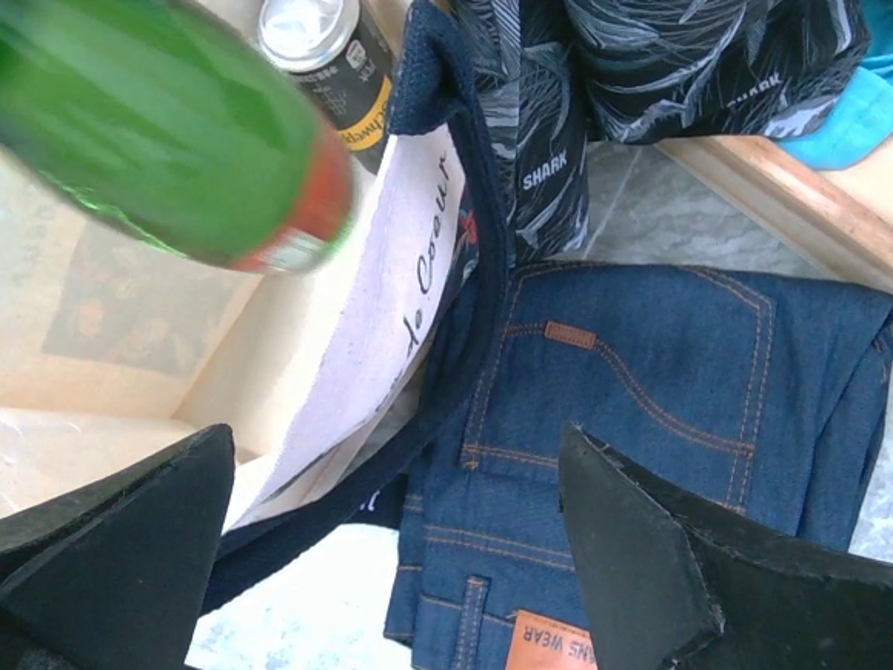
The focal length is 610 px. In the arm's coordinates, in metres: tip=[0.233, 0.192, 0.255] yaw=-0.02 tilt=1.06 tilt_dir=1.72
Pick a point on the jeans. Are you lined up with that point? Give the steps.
Jeans: pixel (738, 384)
Going straight down, the gripper lands at: (513, 456)
Gap right in the image ≈ 0.122 m
Gap up in the image ≈ 0.038 m
Image right, in the arm's axes = (cos(yaw), sin(yaw)) = (cos(-0.02), sin(-0.02)) = (1.000, -0.020)
Image up, in the arm's axes = (-sin(yaw), cos(yaw)) = (0.020, 1.000)
Move = gap right × image right + gap up × image up = 0.122 × (1.000, -0.020) + 0.038 × (0.020, 1.000) = (0.123, 0.036) m
Target = tip + move = (0.233, 0.192) + (0.123, 0.036) = (0.356, 0.228) m
Distance to move = √(0.123² + 0.036²) = 0.128 m
Lined up (within 0.02 m)? 0.128 ≥ 0.02, so no
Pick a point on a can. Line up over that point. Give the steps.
Can: pixel (328, 45)
Going straight down, the gripper lands at: (513, 456)
Gap right in the image ≈ -0.068 m
Gap up in the image ≈ 0.194 m
Image right, in the arm's axes = (cos(yaw), sin(yaw)) = (cos(-0.02), sin(-0.02)) = (1.000, -0.020)
Image up, in the arm's axes = (-sin(yaw), cos(yaw)) = (0.020, 1.000)
Move = gap right × image right + gap up × image up = -0.068 × (1.000, -0.020) + 0.194 × (0.020, 1.000) = (-0.064, 0.195) m
Target = tip + move = (0.233, 0.192) + (-0.064, 0.195) = (0.169, 0.387) m
Distance to move = √((-0.064)² + 0.195²) = 0.205 m
Already lined up (within 0.02 m)? 0.205 ≥ 0.02, so no
